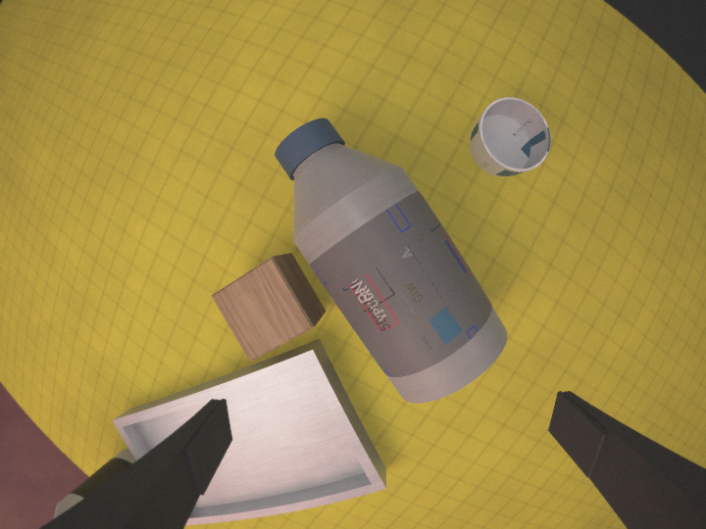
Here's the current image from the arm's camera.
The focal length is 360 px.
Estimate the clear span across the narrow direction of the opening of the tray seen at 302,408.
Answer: 3.3 inches
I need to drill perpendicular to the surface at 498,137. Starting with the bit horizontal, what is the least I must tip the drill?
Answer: 90°
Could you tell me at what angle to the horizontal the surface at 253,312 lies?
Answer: 0°
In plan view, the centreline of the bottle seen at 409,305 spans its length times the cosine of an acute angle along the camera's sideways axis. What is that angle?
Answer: 56°
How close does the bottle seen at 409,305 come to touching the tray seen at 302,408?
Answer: 1.0 inches
